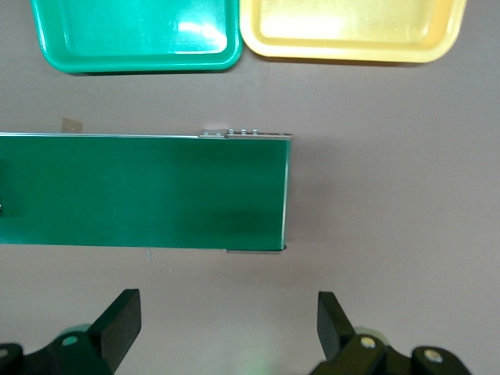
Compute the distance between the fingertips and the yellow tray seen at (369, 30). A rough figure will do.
38 cm

